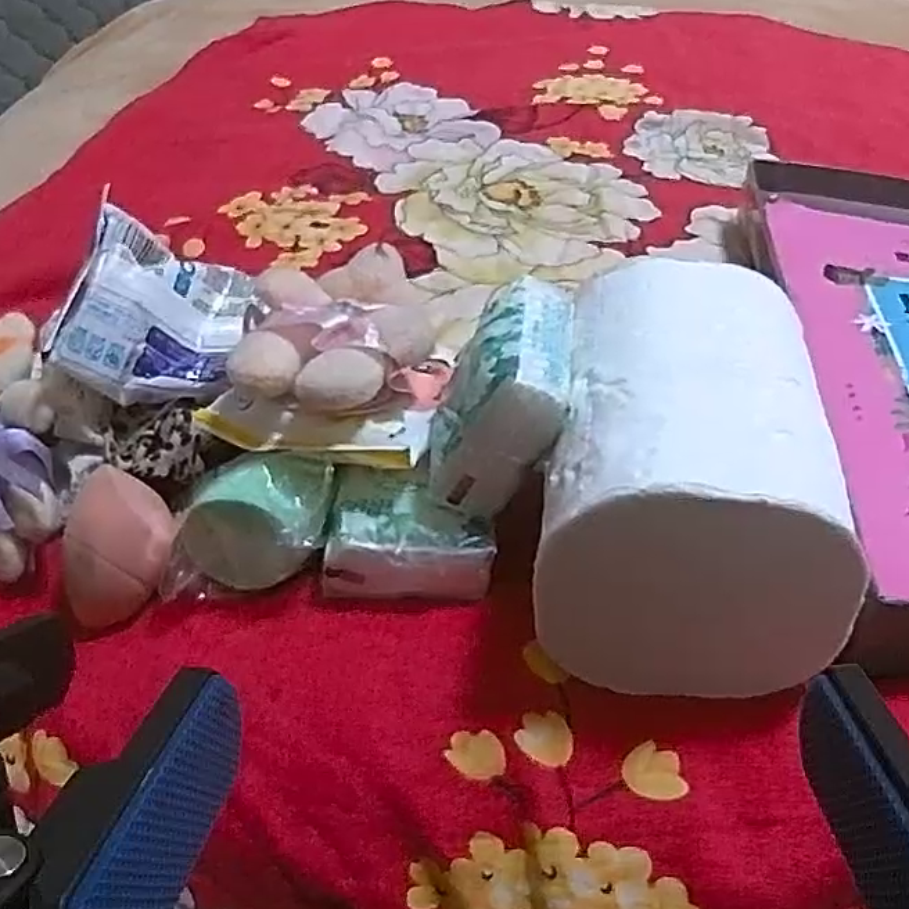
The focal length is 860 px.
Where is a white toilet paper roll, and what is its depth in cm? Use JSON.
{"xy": [699, 559], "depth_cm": 20.9}
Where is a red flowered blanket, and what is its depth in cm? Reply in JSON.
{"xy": [453, 827], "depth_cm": 21.9}
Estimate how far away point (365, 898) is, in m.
0.21
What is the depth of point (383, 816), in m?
0.22
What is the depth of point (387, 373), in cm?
26.7
